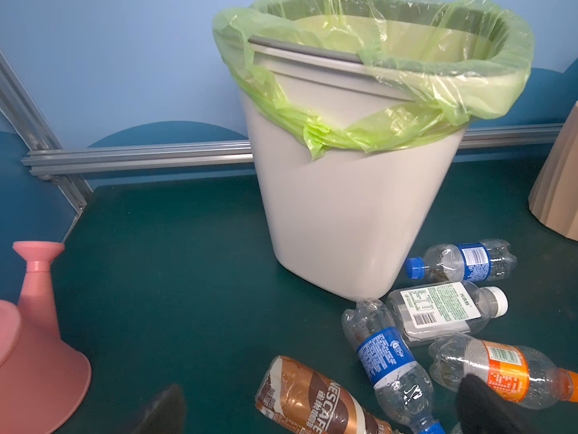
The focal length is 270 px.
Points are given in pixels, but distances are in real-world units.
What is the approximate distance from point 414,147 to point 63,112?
57.3 centimetres

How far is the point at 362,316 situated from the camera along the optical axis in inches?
12.78

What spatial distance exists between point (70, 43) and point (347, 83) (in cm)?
46.4

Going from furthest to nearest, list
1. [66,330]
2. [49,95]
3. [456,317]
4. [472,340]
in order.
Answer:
1. [49,95]
2. [66,330]
3. [456,317]
4. [472,340]

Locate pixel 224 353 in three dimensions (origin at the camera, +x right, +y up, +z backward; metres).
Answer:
(-0.081, -0.162, -0.345)

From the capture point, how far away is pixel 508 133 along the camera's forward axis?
56.0 cm

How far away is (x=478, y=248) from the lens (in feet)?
1.24

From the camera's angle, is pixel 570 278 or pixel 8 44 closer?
pixel 570 278

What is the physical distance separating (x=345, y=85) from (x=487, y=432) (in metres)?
0.19

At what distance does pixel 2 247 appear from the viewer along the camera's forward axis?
0.44m

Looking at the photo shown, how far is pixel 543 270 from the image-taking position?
41.5cm

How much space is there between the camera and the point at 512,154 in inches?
24.37

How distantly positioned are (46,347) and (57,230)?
33.0 centimetres

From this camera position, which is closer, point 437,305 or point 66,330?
point 437,305

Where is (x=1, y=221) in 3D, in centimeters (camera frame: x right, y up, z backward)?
(-42.3, -0.8, -44.8)

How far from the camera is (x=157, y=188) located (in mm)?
586

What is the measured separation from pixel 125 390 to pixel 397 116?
0.39 metres

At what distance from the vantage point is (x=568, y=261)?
0.43 metres

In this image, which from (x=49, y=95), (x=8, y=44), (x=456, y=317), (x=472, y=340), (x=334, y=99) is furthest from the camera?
(x=49, y=95)

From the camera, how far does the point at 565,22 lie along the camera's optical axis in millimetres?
463

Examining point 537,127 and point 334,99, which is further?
point 537,127

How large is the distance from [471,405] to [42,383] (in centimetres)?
37.0

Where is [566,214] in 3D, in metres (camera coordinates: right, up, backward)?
(0.497, 0.006, -0.438)
